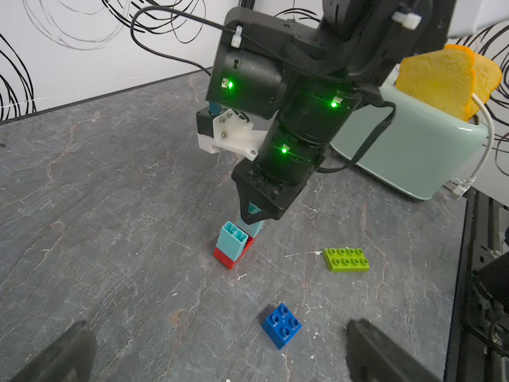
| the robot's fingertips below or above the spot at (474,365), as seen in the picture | above |
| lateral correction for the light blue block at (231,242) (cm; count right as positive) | +1.5 |
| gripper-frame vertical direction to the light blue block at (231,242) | down |
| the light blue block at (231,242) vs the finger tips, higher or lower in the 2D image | higher |
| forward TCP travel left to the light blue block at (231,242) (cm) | 20.2 |
